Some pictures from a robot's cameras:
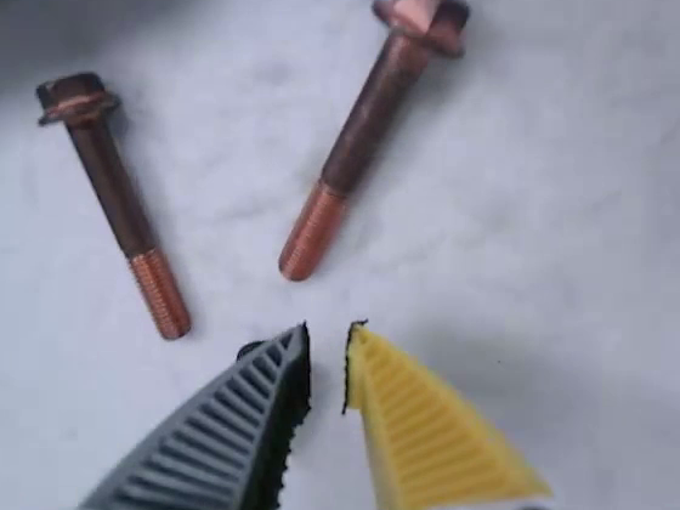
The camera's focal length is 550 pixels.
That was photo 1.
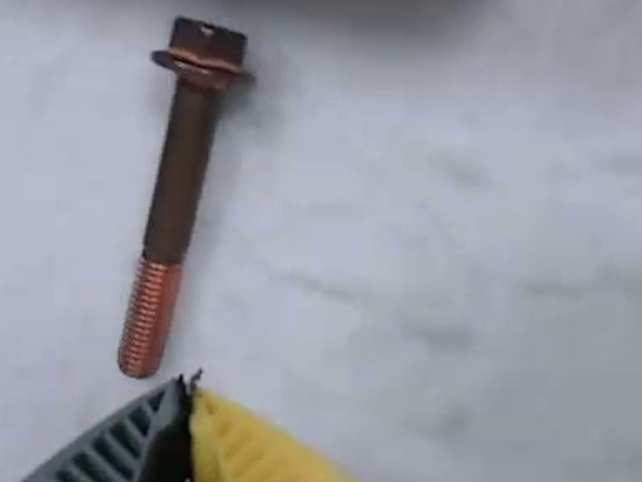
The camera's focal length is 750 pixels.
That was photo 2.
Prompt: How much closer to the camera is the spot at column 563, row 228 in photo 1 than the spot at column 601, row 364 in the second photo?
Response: 3.4 cm

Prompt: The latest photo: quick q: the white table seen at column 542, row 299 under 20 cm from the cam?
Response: yes

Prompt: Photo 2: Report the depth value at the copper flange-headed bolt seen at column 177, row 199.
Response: 15.5 cm

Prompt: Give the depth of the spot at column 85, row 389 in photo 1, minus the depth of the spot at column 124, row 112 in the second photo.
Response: 3.2 cm

